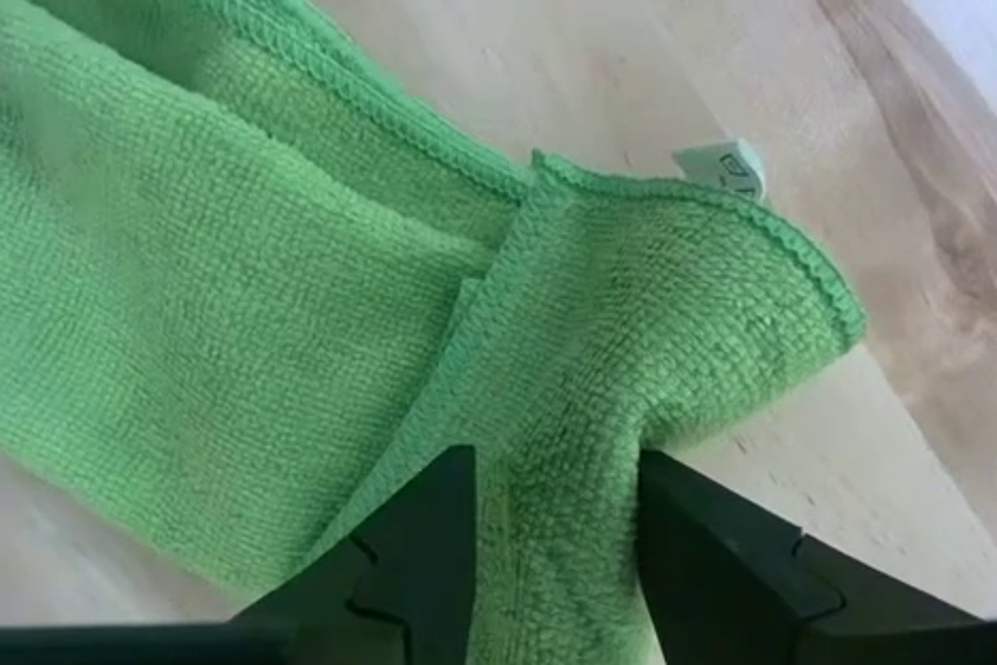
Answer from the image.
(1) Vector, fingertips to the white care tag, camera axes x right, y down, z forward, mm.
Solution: 36, -60, 37
